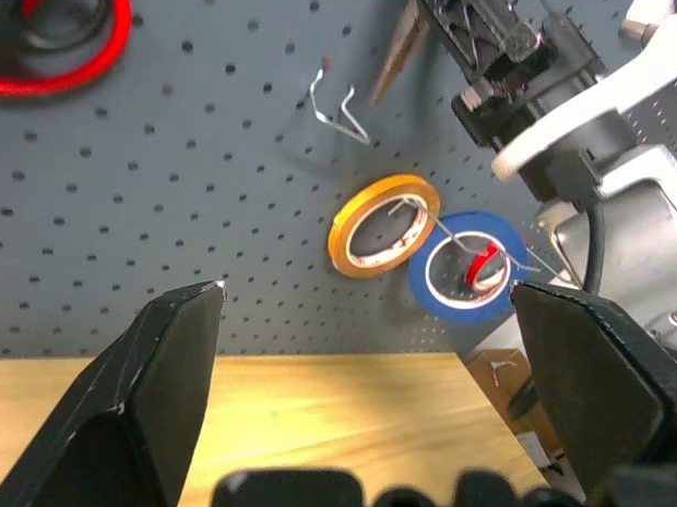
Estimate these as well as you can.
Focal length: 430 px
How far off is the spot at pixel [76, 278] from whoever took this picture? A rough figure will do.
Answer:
28 cm
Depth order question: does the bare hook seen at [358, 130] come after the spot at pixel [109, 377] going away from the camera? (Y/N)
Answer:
Y
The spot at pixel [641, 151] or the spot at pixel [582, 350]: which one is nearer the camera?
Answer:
the spot at pixel [582, 350]
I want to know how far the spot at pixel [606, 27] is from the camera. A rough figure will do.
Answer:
31 cm
